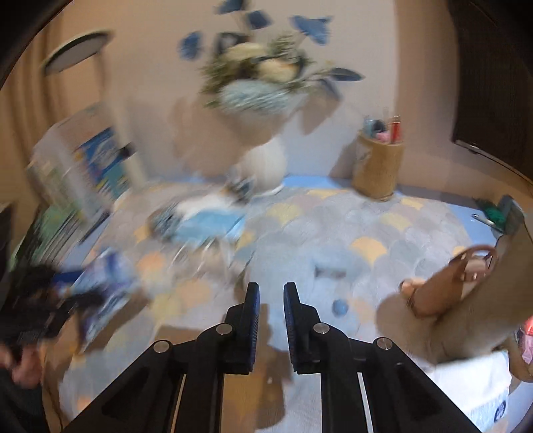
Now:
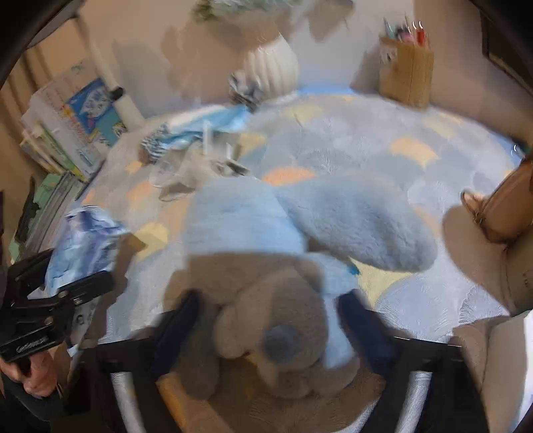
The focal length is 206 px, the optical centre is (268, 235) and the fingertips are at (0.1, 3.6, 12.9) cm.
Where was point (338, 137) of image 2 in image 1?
[310, 239]
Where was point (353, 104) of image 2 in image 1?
[326, 203]
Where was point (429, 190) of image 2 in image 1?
[372, 283]
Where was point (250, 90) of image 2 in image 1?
[243, 185]
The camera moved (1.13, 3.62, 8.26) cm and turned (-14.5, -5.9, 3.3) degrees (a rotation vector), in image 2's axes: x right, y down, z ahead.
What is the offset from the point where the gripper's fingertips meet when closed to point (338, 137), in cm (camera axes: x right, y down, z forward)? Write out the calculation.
Match in image 1: (310, 239)
Lens distortion: too large to triangulate
Depth ≈ 19.4 cm
Right of the camera ≈ 7.6 cm
Down from the camera ≈ -10.6 cm
From the fingertips = (right, down, depth) − fingertips = (7.6, -10.6, 19.4) − (0.1, 3.6, 12.9) = (7.5, -14.2, 6.5) cm
Between the fingers? no
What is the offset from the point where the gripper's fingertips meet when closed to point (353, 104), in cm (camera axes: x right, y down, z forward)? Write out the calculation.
Match in image 1: (326, 203)
Lens distortion: too large to triangulate
Depth ≈ 22.4 cm
Right of the camera ≈ 11.7 cm
Down from the camera ≈ -18.1 cm
From the fingertips = (right, down, depth) − fingertips = (11.7, -18.1, 22.4) − (0.1, 3.6, 12.9) = (11.6, -21.7, 9.5) cm
Between the fingers? no
